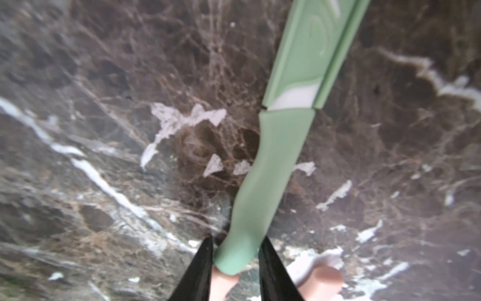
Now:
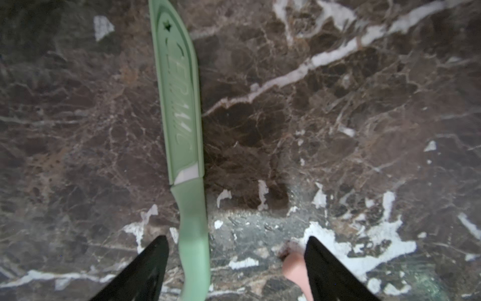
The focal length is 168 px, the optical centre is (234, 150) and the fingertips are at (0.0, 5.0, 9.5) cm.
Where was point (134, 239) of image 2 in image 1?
[155, 131]
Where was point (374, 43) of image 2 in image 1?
out of view
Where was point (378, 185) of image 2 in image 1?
[408, 254]
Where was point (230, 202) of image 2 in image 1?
[302, 179]
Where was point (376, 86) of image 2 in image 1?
out of view
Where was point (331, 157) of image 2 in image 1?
[414, 209]
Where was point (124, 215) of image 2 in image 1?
[170, 88]
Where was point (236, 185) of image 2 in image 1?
[327, 167]
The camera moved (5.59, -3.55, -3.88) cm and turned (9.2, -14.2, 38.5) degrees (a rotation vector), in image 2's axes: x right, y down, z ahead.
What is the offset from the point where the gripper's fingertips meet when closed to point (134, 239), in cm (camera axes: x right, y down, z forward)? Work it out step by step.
Same point in image 1: (155, 131)
Lens distortion: small
Corrected for the turn = (155, 131) rotated by (-9.2, 14.2, -38.5) degrees = (211, 194)
Disparity in x = 211 - 134 = 77 px
Pixels from centre = 211 - 234 = -23 px
Depth = (focal length * move right - pixels from centre * move ahead) / disparity = (168 * 5.59 - (-23) * (-3.88)) / 77 = (939.12 - 89.24) / 77 = 849.88 / 77 = 11.0 cm
Right of the camera ~ -6.5 cm
Down from the camera ~ 5.5 cm
From the fingertips = (right, down, depth) - fingertips = (-6.5, 5.5, 11.0) - (0.0, 5.0, 9.5) = (-6.5, 0.5, 1.5) cm
Between the fingers? no
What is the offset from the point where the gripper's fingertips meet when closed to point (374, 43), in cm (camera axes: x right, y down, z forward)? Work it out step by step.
Same point in image 1: out of view, so can't triangulate
Estimated depth ~ 8.5 cm
Right of the camera ~ 7.1 cm
Down from the camera ~ -5.1 cm
From the fingertips = (right, down, depth) - fingertips = (7.1, -5.1, 8.5) - (0.0, 5.0, 9.5) = (7.1, -10.1, -1.0) cm
Between the fingers? no
